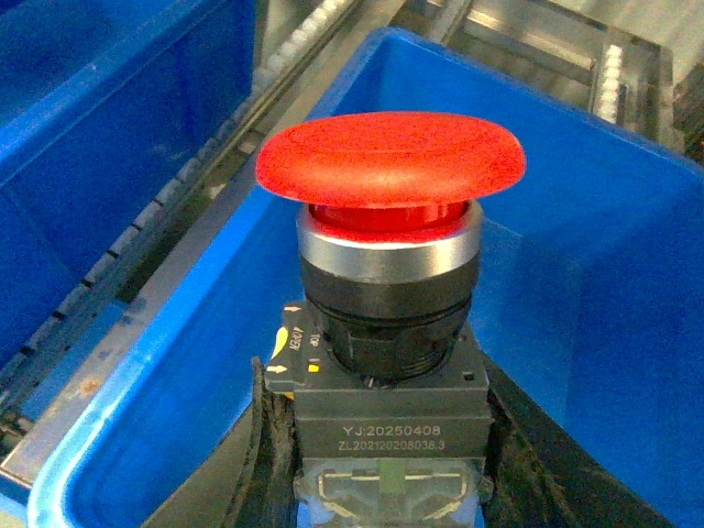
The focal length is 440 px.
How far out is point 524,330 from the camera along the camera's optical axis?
0.455 m

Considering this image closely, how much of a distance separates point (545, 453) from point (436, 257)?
3.4cm

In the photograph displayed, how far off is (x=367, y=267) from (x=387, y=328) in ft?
0.036

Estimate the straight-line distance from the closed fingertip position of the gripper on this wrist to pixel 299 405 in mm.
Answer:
32

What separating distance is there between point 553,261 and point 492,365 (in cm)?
47.6

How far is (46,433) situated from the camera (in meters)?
0.322

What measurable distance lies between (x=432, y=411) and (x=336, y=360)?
1.9 cm

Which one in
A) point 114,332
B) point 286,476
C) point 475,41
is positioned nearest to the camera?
point 286,476

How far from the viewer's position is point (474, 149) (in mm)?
64

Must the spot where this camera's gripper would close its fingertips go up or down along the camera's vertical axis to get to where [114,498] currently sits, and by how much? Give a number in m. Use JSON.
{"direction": "down", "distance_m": 0.094}

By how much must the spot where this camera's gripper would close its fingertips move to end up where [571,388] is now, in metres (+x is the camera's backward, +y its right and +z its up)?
(-0.328, 0.208, -0.095)

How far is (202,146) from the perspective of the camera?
1.635 ft

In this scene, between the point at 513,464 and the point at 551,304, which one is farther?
the point at 551,304

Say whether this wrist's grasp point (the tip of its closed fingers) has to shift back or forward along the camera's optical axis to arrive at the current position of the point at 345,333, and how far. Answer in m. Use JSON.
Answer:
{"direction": "back", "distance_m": 0.029}

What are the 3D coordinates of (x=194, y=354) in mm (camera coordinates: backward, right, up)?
(-247, -89, -48)

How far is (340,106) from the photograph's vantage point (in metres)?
0.341

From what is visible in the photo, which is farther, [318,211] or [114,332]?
[114,332]

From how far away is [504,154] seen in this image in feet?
0.216

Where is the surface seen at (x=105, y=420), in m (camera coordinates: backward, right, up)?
(-0.194, -0.111, -0.068)

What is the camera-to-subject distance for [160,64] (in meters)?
0.357

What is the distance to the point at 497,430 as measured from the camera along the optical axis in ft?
0.237

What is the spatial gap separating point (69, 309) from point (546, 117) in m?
0.467

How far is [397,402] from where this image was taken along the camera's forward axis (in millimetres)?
74

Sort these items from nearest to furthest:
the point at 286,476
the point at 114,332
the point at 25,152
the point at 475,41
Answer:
the point at 286,476, the point at 25,152, the point at 114,332, the point at 475,41

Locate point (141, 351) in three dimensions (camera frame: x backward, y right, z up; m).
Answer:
(-0.212, -0.102, -0.040)

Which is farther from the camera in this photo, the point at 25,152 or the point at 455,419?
the point at 25,152

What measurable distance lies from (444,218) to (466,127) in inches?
0.72
